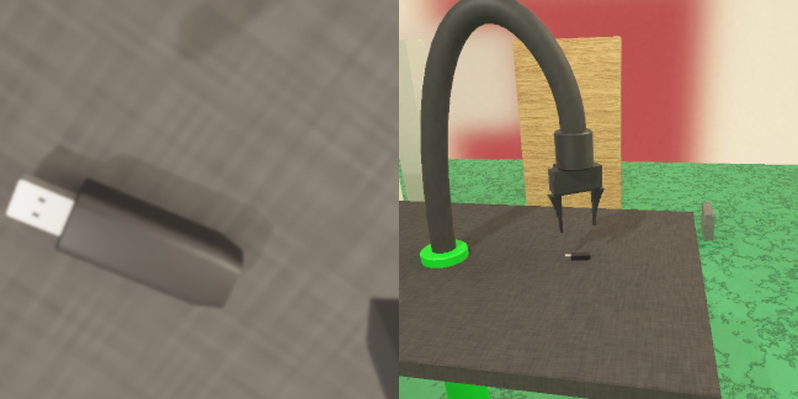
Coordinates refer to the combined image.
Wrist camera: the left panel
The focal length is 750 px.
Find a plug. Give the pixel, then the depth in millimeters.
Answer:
[133, 238], 155 millimeters

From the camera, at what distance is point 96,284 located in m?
0.173

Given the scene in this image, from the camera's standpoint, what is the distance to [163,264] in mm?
157

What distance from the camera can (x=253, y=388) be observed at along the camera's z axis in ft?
0.596

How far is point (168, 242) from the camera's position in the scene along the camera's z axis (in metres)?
0.155

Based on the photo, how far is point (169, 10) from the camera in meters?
0.152

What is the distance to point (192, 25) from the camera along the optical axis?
6.02 inches
